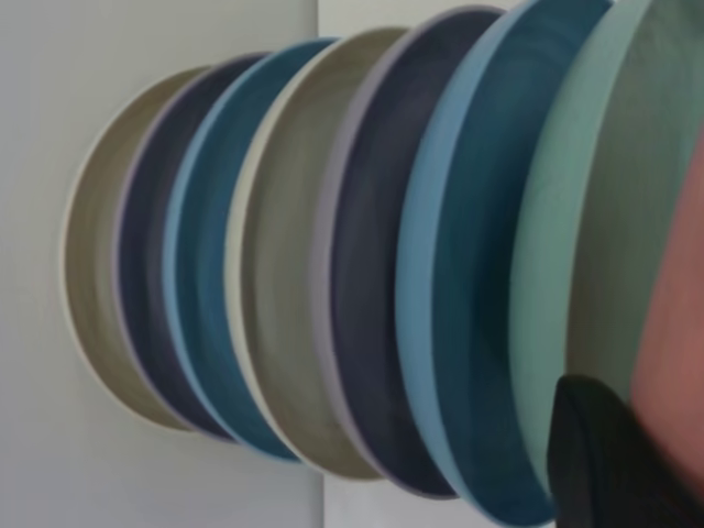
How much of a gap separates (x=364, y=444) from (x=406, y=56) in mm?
136

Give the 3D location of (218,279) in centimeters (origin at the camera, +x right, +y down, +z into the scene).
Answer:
(-5.7, 0.3, 27.1)

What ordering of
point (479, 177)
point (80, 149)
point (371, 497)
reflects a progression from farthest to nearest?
point (371, 497)
point (80, 149)
point (479, 177)

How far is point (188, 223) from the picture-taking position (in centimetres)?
26.2

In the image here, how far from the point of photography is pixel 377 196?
232mm

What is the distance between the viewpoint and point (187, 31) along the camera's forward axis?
0.366 metres

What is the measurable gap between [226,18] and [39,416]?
0.768ft

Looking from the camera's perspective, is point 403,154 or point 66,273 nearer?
point 403,154

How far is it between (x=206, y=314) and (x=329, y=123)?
91 millimetres

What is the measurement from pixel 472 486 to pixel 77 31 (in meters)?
0.269

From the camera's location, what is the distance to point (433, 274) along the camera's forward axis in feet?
0.681

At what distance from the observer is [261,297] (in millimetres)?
250

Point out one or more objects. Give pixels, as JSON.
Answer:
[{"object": "pink plate", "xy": [678, 331]}]

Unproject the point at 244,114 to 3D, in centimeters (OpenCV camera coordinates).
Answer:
(-4.6, -6.4, 27.3)

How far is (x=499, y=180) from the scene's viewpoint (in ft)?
0.745

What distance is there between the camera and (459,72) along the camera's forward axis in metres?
0.219

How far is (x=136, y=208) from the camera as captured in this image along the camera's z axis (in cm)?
28.3

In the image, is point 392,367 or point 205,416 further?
point 205,416
